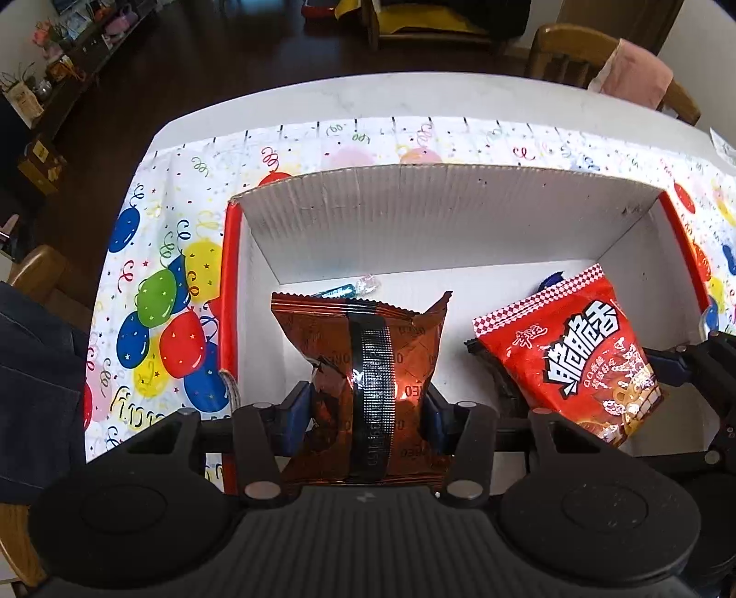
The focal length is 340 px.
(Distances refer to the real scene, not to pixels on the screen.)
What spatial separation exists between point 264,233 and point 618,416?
8.71 inches

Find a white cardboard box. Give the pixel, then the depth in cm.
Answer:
[441,215], 19.5 cm

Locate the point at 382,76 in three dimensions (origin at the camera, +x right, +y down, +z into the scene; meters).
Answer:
(0.021, -0.274, 0.344)

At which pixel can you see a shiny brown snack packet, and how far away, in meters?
(363,363), 0.126 meters

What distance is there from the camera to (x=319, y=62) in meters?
1.458

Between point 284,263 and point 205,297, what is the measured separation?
0.256ft

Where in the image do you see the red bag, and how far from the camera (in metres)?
[571,349], 0.159 metres

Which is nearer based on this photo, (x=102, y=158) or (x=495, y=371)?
(x=495, y=371)

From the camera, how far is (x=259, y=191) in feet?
0.523

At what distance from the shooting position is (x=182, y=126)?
329 mm

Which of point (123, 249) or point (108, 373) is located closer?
point (108, 373)

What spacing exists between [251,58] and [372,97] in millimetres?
1820

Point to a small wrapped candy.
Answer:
(349, 289)

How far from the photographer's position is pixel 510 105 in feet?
1.075

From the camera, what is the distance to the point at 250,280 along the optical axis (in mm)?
174

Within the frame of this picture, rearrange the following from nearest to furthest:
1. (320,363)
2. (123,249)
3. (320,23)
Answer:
(320,363), (123,249), (320,23)

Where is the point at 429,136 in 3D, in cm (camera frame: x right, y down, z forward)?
(6.4, -16.7, 30.6)

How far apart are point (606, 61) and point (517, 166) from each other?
68.4 cm

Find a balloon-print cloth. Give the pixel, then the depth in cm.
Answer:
(161, 299), 25.3 cm

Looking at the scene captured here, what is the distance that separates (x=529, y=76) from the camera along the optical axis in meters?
0.530

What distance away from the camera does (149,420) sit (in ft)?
0.717

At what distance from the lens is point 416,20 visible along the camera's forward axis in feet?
4.187
